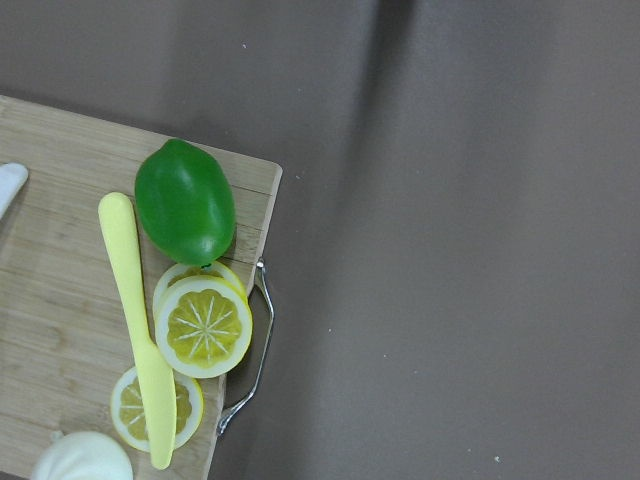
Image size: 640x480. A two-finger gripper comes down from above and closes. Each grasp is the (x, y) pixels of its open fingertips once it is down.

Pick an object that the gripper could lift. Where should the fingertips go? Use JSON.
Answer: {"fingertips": [[128, 202], [261, 204]]}

